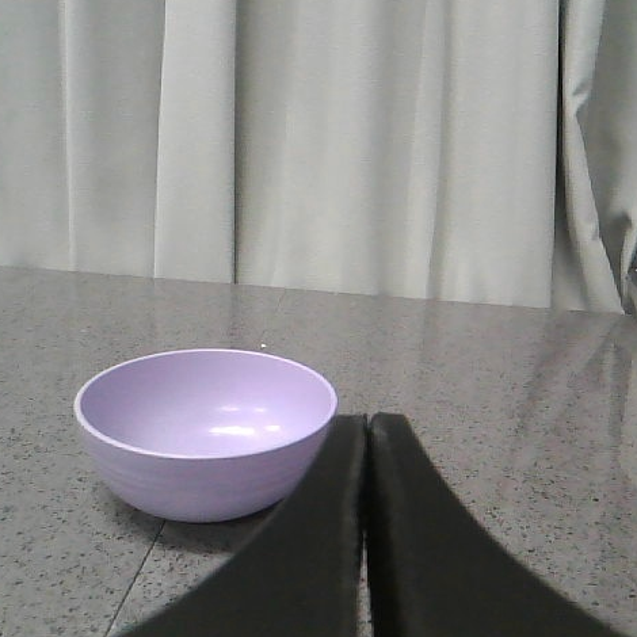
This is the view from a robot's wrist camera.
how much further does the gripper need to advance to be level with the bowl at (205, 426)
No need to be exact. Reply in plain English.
It's 25 cm.
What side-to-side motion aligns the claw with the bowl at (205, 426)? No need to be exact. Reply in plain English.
That's 10 cm to the left.
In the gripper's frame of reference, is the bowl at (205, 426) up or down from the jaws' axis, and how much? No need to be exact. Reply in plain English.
It's 15 cm down in the gripper's frame.
